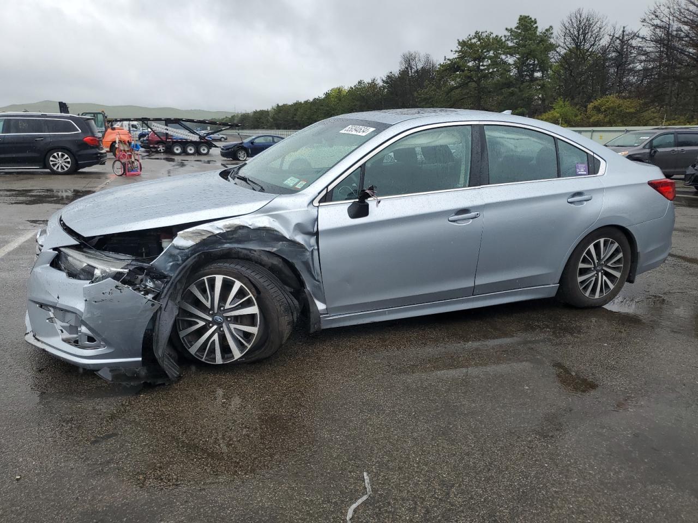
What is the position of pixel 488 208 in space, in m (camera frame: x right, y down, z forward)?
(0.99, -0.38, 4.10)

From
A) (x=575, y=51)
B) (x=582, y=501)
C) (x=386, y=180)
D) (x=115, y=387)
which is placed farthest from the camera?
(x=575, y=51)

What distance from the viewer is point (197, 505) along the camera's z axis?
7.69 ft

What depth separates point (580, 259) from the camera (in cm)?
455

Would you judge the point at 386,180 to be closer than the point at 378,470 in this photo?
No

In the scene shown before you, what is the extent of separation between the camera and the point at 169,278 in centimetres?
329

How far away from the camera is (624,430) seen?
119 inches

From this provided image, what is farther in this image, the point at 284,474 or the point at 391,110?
the point at 391,110

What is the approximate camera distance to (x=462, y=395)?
131 inches

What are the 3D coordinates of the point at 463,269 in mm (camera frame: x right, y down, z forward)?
(805, 56, 4078)

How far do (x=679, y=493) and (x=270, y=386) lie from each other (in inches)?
83.1

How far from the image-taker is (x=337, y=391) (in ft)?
11.0

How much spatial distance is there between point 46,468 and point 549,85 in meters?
60.5

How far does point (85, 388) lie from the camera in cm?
329

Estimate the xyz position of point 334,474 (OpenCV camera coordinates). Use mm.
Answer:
(-67, 947, 2568)

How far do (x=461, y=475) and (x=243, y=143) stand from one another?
29015 mm

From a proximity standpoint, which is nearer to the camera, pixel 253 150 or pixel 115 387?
pixel 115 387

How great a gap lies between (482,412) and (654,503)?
926mm

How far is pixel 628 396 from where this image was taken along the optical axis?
3387 millimetres

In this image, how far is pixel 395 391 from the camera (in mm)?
3367

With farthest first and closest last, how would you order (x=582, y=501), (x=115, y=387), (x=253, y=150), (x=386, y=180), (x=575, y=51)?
(x=575, y=51) → (x=253, y=150) → (x=386, y=180) → (x=115, y=387) → (x=582, y=501)

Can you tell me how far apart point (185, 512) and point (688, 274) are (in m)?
5.81

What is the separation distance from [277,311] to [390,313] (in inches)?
33.0
